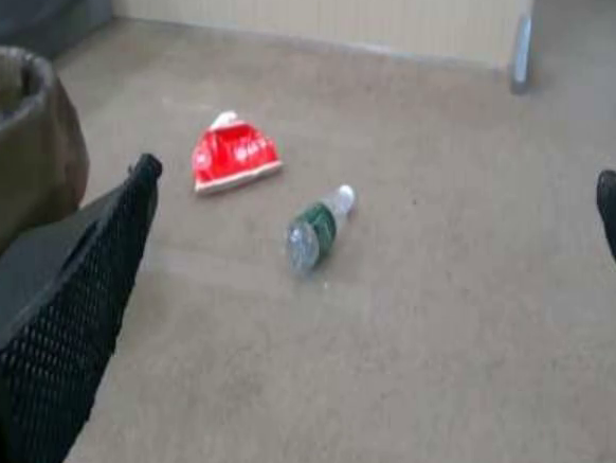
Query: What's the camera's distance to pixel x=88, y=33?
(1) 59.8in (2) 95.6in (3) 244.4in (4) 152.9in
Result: (1) 59.8in
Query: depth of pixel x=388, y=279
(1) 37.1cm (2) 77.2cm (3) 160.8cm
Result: (2) 77.2cm
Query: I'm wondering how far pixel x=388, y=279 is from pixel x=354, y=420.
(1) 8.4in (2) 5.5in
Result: (1) 8.4in
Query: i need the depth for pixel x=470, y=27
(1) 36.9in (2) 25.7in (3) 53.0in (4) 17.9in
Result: (3) 53.0in
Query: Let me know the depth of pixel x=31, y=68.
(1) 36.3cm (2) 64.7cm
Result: (2) 64.7cm
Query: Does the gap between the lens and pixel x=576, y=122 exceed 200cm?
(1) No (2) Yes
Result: (1) No
